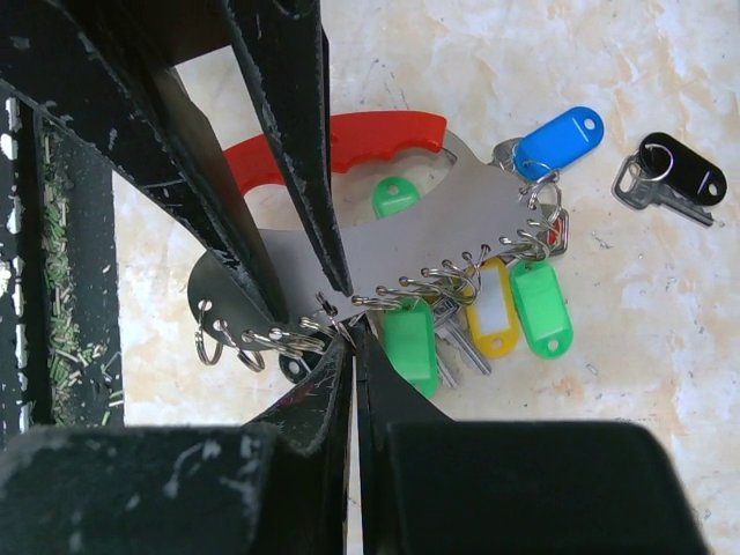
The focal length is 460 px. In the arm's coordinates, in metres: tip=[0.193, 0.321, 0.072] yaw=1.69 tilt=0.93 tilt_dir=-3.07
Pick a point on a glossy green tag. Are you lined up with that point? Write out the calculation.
Glossy green tag: pixel (535, 288)
Where the gripper would land, going straight down: (351, 332)
Error right in the picture ≈ 0.085 m
Error up in the picture ≈ 0.021 m
Picture right, in the arm's axes = (cos(yaw), sin(yaw)) = (cos(1.69), sin(1.69)) = (-0.119, 0.993)
Picture up, in the arm's axes = (-sin(yaw), cos(yaw)) = (-0.993, -0.119)
Move = error right × picture right + error up × picture up = 0.085 × (-0.119, 0.993) + 0.021 × (-0.993, -0.119) = (-0.031, 0.082) m
Goal = tip + move = (0.193, 0.321) + (-0.031, 0.082) = (0.162, 0.403) m
Length of the move = √((-0.031)² + 0.082²) = 0.088 m
Lined up (within 0.02 m)? 0.088 ≥ 0.02, so no
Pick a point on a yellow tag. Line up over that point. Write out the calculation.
Yellow tag: pixel (491, 317)
Where the gripper would land, going straight down: (351, 332)
Error right in the picture ≈ 0.064 m
Error up in the picture ≈ 0.007 m
Picture right, in the arm's axes = (cos(yaw), sin(yaw)) = (cos(1.69), sin(1.69)) = (-0.119, 0.993)
Picture up, in the arm's axes = (-sin(yaw), cos(yaw)) = (-0.993, -0.119)
Move = error right × picture right + error up × picture up = 0.064 × (-0.119, 0.993) + 0.007 × (-0.993, -0.119) = (-0.015, 0.063) m
Goal = tip + move = (0.193, 0.321) + (-0.015, 0.063) = (0.178, 0.384) m
Length of the move = √((-0.015)² + 0.063²) = 0.065 m
Lined up before moving (within 0.02 m)? 0.065 ≥ 0.02, so no
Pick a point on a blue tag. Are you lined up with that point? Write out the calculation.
Blue tag: pixel (574, 133)
Where the gripper would land, going straight down: (351, 332)
Error right in the picture ≈ 0.103 m
Error up in the picture ≈ 0.094 m
Picture right, in the arm's axes = (cos(yaw), sin(yaw)) = (cos(1.69), sin(1.69)) = (-0.119, 0.993)
Picture up, in the arm's axes = (-sin(yaw), cos(yaw)) = (-0.993, -0.119)
Move = error right × picture right + error up × picture up = 0.103 × (-0.119, 0.993) + 0.094 × (-0.993, -0.119) = (-0.106, 0.091) m
Goal = tip + move = (0.193, 0.321) + (-0.106, 0.091) = (0.087, 0.412) m
Length of the move = √((-0.106)² + 0.091²) = 0.140 m
Lined up (within 0.02 m)? 0.140 ≥ 0.02, so no
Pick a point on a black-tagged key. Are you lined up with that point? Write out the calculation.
Black-tagged key: pixel (692, 176)
Where the gripper would land, going straight down: (351, 332)
Error right in the picture ≈ 0.163 m
Error up in the picture ≈ 0.076 m
Picture right, in the arm's axes = (cos(yaw), sin(yaw)) = (cos(1.69), sin(1.69)) = (-0.119, 0.993)
Picture up, in the arm's axes = (-sin(yaw), cos(yaw)) = (-0.993, -0.119)
Move = error right × picture right + error up × picture up = 0.163 × (-0.119, 0.993) + 0.076 × (-0.993, -0.119) = (-0.095, 0.153) m
Goal = tip + move = (0.193, 0.321) + (-0.095, 0.153) = (0.098, 0.474) m
Length of the move = √((-0.095)² + 0.153²) = 0.180 m
Lined up (within 0.02 m)? 0.180 ≥ 0.02, so no
